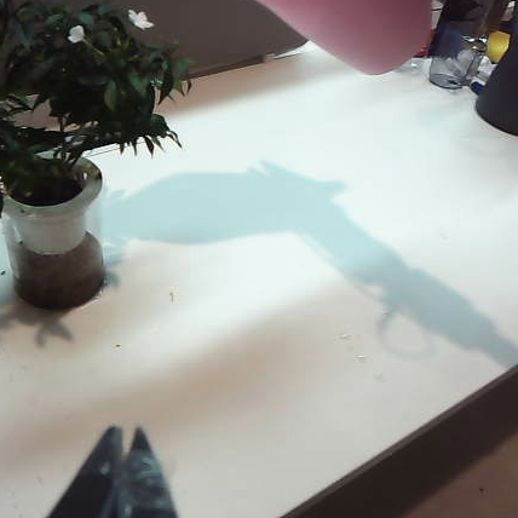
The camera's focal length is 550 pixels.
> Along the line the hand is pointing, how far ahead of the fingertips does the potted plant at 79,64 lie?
Approximately 35 cm.
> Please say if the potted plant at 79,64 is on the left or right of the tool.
Left, no doubt.
